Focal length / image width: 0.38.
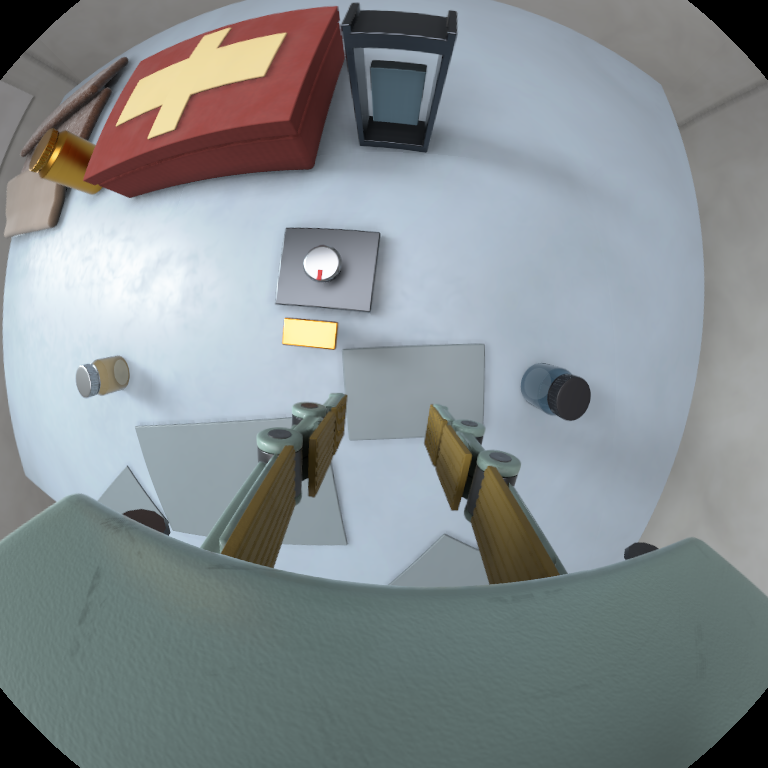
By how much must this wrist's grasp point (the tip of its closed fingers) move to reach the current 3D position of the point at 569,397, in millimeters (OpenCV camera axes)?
(202, -17, 83)

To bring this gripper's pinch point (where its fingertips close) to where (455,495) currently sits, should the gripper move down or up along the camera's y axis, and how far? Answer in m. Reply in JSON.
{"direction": "down", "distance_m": 0.023}

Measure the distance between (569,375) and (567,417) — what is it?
4.7cm

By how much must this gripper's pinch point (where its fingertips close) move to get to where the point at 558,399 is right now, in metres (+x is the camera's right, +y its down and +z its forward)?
(0.187, -0.015, 0.084)

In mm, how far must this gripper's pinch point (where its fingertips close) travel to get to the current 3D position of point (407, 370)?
173

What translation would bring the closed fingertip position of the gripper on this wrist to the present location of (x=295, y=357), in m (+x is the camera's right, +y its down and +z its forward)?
(-0.115, -0.065, 0.167)

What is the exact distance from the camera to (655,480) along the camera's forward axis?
408 mm

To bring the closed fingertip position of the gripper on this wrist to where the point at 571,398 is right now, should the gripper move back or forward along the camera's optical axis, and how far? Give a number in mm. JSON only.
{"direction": "forward", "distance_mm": 83}

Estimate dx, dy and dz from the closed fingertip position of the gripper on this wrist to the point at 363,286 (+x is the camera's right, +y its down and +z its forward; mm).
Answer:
(-26, -146, 135)

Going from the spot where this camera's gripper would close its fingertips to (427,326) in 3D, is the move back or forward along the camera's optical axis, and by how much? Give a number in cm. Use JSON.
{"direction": "forward", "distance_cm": 15.9}

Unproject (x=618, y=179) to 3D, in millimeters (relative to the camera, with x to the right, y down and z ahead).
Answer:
(399, -348, 301)

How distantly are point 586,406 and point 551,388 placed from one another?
0.050 metres

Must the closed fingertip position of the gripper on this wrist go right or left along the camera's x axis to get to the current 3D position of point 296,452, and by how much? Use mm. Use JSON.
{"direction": "left", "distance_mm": 39}

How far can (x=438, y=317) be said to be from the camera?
0.354 m

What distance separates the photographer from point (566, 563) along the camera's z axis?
440 millimetres

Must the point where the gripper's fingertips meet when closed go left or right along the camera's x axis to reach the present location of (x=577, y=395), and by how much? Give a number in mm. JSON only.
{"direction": "right", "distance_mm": 214}

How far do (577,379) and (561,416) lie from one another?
0.147 ft

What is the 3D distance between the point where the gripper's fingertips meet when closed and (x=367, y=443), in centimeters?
19.6

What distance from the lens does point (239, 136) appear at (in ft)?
0.706

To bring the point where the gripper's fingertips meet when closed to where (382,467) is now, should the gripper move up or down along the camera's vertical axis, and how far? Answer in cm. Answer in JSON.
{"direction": "down", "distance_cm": 8.3}
